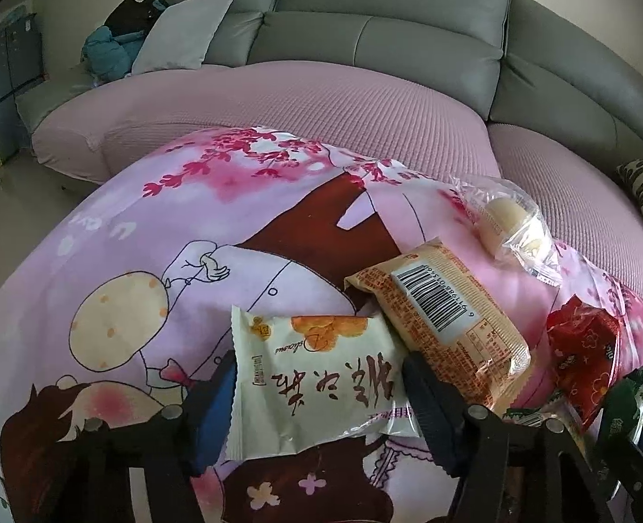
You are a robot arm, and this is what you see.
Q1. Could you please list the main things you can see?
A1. There are several wrapped snack packets on a cartoon-patterned cloth, a sofa with cushions, and black gripper jaws.

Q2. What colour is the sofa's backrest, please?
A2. Greyish green

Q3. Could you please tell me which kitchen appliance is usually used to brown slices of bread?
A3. A toaster

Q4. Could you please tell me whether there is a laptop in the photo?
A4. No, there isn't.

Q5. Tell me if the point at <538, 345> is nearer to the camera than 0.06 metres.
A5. Nope.

